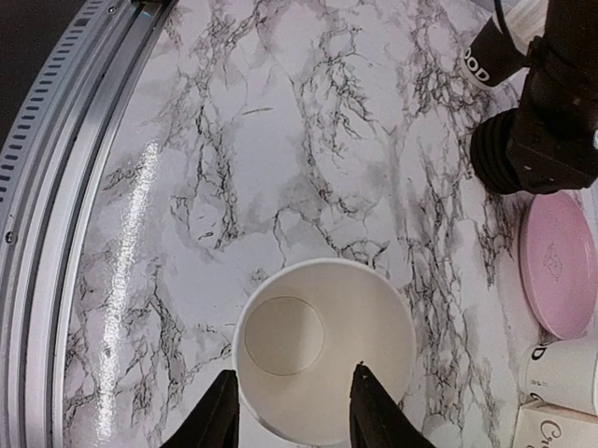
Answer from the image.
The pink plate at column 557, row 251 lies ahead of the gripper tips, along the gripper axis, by 212mm.
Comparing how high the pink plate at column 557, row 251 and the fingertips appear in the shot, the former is higher.
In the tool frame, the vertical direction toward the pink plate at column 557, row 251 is down.
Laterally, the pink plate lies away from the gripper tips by 353mm to the right.
